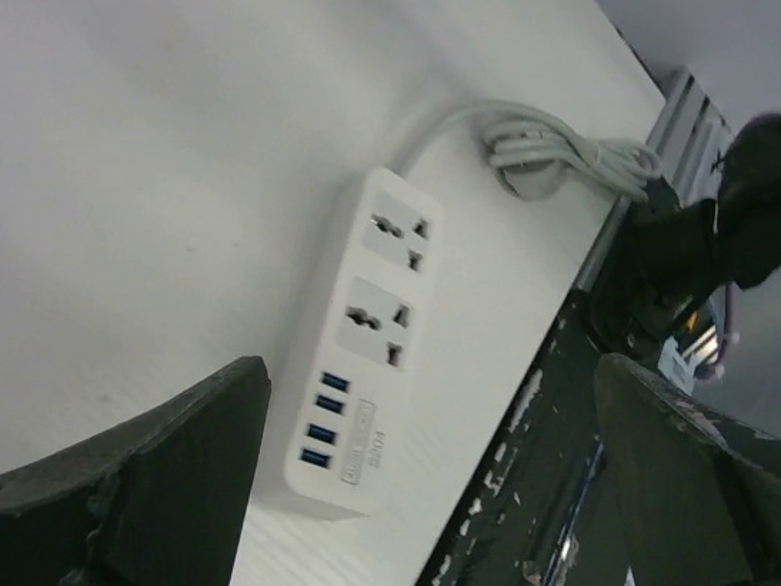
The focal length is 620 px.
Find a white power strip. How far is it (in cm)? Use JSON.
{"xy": [339, 402], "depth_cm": 24.6}
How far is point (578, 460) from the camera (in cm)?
36.4
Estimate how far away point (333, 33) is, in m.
0.35
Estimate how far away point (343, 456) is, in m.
0.24
